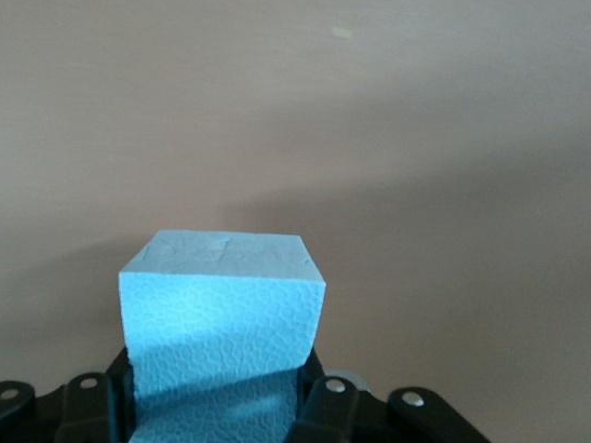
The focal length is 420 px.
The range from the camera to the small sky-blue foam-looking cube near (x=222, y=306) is 4 in.
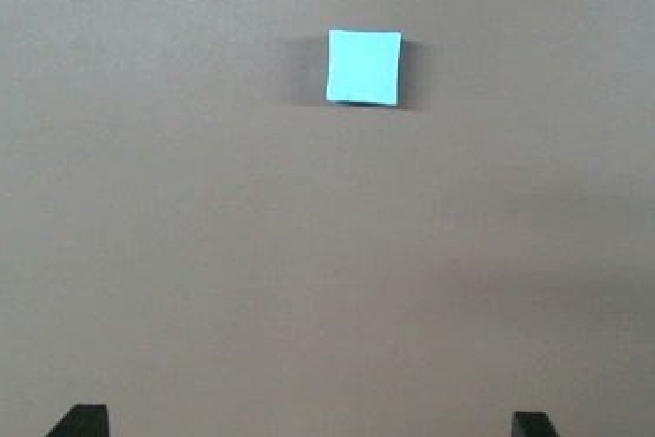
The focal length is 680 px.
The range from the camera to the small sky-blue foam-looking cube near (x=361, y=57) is 23 in.
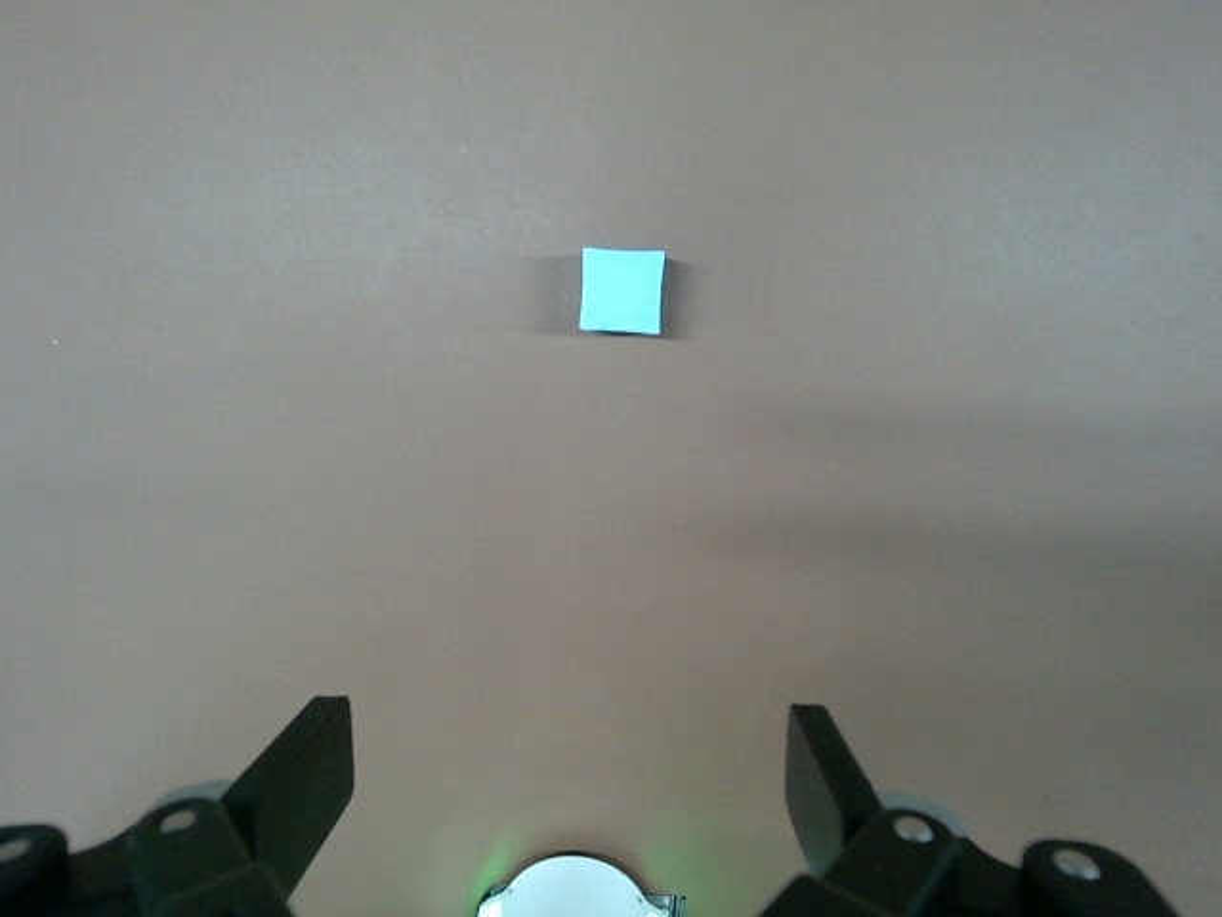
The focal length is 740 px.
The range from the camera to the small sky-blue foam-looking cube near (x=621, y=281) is 21 in.
